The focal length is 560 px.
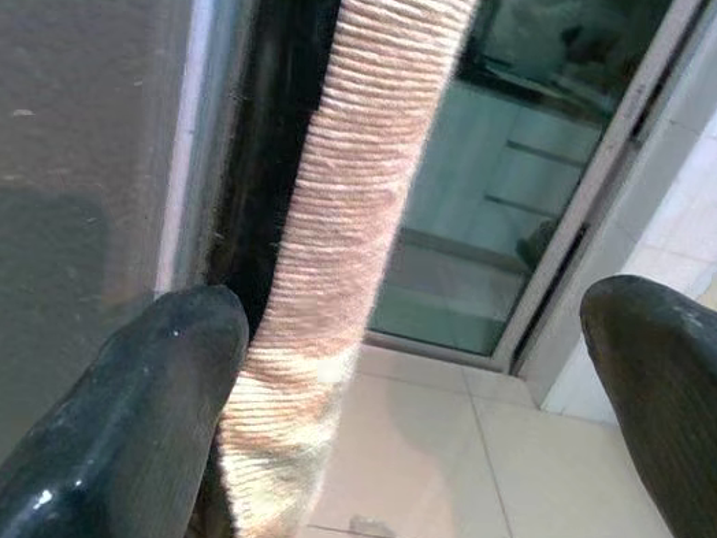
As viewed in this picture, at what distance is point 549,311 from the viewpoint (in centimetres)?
135.2

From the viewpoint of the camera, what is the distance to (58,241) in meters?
0.101

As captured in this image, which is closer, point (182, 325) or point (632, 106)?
point (182, 325)

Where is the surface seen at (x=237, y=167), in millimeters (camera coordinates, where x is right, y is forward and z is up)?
(-21, 96, 17)

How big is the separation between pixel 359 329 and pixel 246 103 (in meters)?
0.055

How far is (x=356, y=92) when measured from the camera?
0.289 ft

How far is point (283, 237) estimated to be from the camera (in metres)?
0.100

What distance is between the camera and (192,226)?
0.107 metres

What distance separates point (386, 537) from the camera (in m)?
0.984

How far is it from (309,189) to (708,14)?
4.171ft

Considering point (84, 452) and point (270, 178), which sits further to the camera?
point (270, 178)

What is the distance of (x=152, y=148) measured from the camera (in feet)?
0.323

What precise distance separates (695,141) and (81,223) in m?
1.211

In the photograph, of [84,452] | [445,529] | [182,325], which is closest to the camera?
[84,452]

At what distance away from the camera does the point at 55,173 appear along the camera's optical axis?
0.094m

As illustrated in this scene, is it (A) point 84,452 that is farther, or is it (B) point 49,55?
(B) point 49,55

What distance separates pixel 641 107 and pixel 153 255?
4.107 feet

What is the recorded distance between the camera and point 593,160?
119.6 cm

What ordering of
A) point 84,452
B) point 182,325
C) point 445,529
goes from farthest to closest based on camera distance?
point 445,529 → point 182,325 → point 84,452

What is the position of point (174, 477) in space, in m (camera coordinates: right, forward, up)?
(-0.024, 0.073, -0.027)

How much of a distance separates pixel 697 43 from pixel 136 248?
127.7cm

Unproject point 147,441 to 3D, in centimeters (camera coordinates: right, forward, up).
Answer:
(-2.4, 6.4, -2.0)
